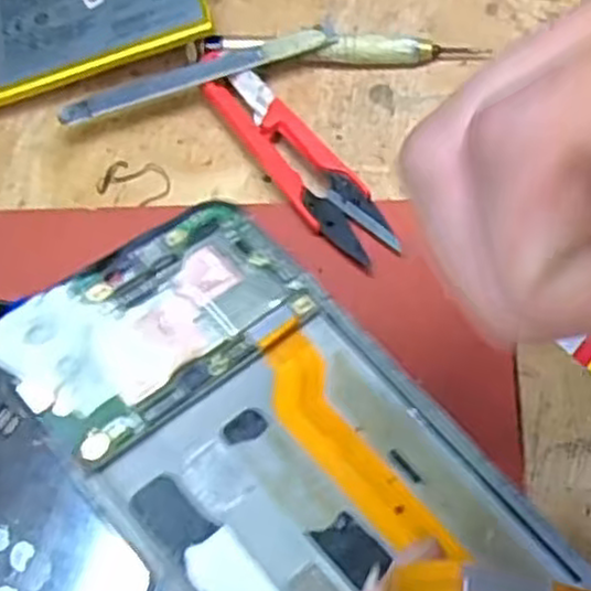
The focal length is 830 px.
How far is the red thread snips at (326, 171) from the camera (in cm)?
28.8
